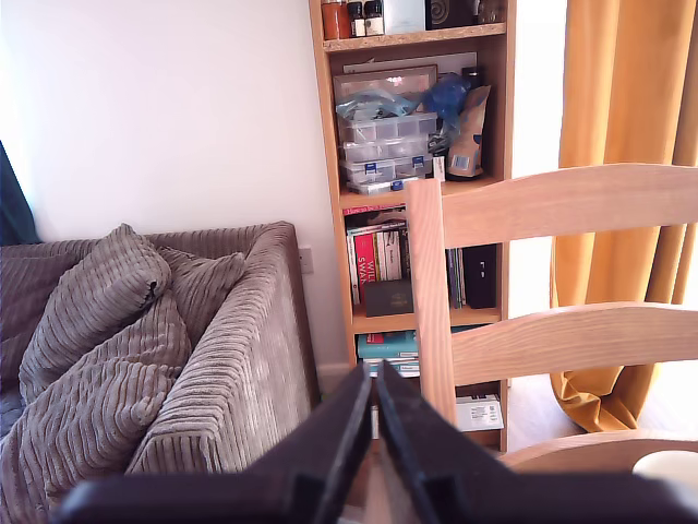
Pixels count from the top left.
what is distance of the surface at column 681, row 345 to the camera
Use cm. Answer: around 49.2 cm
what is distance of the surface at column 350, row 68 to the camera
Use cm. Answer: around 115.3 cm
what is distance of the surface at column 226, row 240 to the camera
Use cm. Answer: around 138.6 cm
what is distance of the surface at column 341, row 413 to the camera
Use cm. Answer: around 10.0 cm
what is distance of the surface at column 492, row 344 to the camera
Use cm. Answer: around 46.1 cm
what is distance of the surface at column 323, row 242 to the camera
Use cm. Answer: around 145.1 cm
